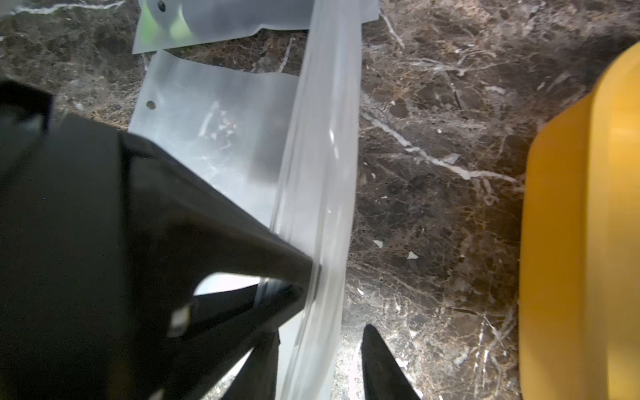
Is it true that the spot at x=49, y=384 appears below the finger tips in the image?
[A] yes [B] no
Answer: A
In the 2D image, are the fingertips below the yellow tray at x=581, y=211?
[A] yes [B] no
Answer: A
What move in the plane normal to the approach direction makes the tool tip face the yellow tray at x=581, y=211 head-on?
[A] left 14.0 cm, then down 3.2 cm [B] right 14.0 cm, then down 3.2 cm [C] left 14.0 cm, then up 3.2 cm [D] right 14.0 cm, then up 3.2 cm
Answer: D
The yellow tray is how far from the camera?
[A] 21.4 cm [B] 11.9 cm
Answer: B
